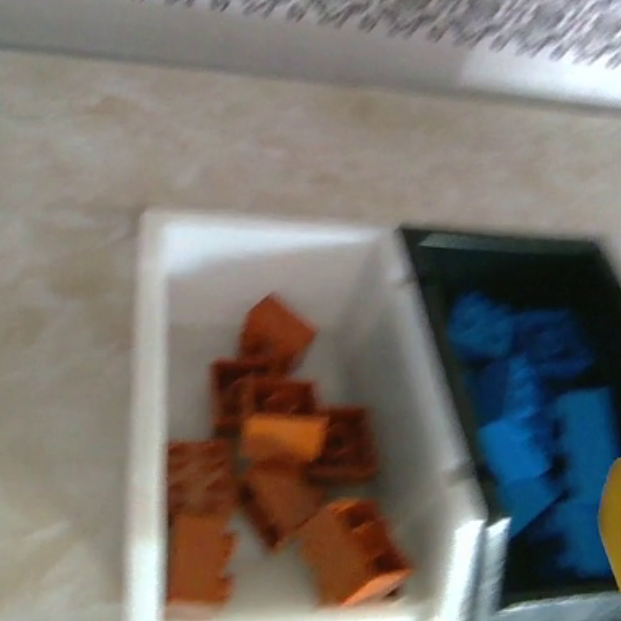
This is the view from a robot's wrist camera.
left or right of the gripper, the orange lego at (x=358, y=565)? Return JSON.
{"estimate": "right"}
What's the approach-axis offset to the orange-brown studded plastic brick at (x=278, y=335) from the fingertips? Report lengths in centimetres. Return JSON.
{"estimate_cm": 19.3}
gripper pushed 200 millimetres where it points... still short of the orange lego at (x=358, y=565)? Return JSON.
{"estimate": false}
